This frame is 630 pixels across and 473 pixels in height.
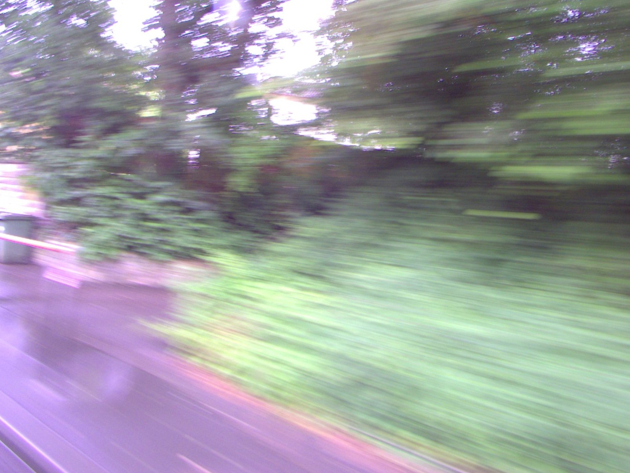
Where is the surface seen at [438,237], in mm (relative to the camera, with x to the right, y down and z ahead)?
(1436, 9, 4440)

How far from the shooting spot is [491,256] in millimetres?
3763

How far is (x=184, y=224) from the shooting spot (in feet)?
26.0

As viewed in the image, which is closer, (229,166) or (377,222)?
(377,222)

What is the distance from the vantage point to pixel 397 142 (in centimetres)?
342

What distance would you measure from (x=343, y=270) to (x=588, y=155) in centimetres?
296

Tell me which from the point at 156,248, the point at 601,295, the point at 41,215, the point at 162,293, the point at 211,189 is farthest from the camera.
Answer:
the point at 41,215

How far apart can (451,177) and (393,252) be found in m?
2.26

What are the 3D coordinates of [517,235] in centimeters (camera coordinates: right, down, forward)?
(223, -1, 417)

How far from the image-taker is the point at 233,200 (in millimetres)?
8449

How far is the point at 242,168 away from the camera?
25.4ft

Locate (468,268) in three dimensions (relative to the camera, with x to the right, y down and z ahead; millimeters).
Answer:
(1582, 318, 3924)

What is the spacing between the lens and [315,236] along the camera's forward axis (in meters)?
5.54

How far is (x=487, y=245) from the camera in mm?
3780

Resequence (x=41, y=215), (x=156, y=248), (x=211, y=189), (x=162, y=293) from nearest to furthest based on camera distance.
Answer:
(x=162, y=293) → (x=156, y=248) → (x=211, y=189) → (x=41, y=215)

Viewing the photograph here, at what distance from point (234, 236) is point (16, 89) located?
6181 millimetres

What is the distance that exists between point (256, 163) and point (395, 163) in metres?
2.84

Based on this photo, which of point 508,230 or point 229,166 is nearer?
point 508,230

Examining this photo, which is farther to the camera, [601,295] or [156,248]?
[156,248]

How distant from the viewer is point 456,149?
11.4 feet

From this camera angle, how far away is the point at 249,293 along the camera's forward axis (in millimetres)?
5139

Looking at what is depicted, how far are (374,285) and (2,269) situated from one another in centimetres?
804

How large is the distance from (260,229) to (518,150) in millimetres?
6620
